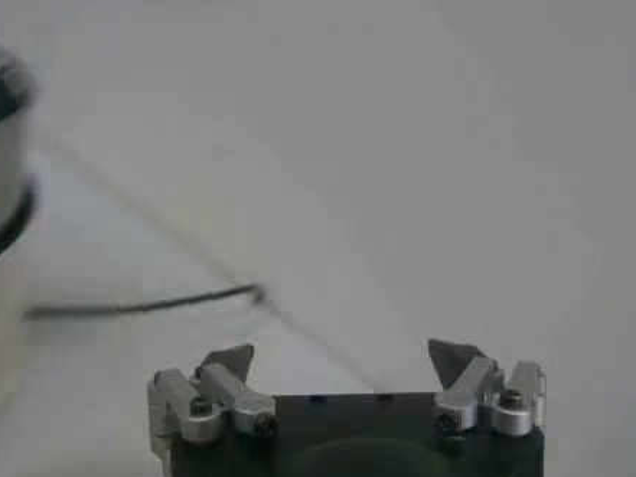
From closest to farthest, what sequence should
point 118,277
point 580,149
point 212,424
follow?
point 212,424 < point 580,149 < point 118,277

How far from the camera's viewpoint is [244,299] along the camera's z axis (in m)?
0.555

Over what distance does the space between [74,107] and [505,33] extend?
1.904 ft

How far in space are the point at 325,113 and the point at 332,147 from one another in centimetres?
3.3

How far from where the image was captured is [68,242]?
55.3cm

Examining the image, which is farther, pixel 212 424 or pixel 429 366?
pixel 429 366

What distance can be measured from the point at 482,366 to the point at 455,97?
267mm

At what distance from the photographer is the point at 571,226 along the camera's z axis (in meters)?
0.359

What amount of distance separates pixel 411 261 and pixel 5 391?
0.350 metres

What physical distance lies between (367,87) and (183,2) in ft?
0.794

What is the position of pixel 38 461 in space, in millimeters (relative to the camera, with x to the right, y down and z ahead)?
(-192, 154, 326)

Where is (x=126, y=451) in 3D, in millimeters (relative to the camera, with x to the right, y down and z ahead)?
(-142, 158, 350)

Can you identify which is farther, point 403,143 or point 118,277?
point 118,277

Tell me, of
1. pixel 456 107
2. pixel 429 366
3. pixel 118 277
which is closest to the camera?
pixel 456 107

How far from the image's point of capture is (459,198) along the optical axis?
0.404 m

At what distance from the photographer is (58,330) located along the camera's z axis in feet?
1.422

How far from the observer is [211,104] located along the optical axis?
0.534 meters

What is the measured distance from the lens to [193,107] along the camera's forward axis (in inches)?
21.63

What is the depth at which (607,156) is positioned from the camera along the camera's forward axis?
0.336 metres

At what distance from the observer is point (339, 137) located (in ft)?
1.489

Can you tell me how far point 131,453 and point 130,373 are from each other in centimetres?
8.1

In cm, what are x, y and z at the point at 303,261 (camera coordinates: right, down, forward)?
(-1.5, 2.5, 51.2)

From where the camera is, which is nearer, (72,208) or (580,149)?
(580,149)
